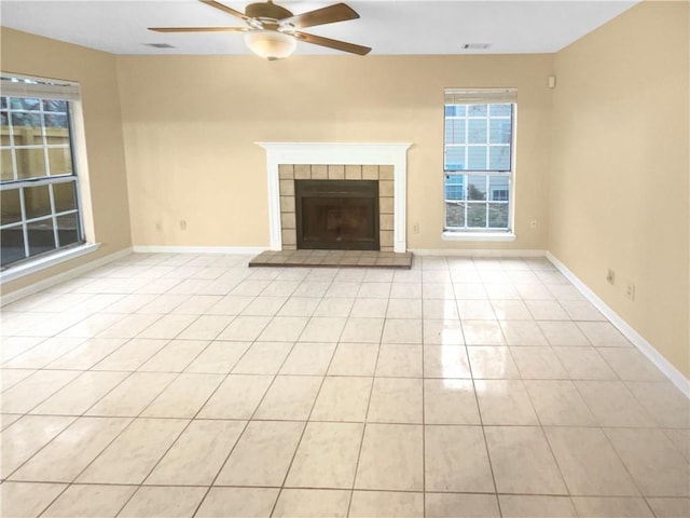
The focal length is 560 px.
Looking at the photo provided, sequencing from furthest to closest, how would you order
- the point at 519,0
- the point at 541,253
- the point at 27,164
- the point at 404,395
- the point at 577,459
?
the point at 541,253, the point at 27,164, the point at 519,0, the point at 404,395, the point at 577,459

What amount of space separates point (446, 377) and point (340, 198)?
344cm

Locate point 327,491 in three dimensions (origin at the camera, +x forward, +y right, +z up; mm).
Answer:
(2121, -68, -887)

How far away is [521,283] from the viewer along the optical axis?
501cm

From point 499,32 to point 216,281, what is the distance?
3303 millimetres

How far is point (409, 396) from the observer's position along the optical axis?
2871mm

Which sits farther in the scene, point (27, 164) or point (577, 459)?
point (27, 164)

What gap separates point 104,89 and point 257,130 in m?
1.61

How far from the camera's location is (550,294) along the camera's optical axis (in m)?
4.64

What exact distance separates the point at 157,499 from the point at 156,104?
16.3 feet

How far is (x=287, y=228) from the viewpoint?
6289mm

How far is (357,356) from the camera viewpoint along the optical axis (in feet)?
11.2

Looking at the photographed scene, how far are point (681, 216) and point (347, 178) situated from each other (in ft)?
12.1

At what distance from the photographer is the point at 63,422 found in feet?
8.71

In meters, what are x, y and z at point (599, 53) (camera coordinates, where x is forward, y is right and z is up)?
(4.23, 1.94, 1.56)

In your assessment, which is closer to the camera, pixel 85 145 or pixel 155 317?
pixel 155 317

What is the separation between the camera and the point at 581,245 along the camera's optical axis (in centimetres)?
474

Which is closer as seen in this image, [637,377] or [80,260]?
[637,377]

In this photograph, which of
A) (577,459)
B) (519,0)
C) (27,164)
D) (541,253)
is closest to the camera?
(577,459)

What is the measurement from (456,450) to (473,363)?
38.3 inches

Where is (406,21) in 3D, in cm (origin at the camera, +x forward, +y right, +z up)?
(416, 46, 178)

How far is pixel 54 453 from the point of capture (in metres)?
2.39

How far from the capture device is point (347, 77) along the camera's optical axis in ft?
19.1
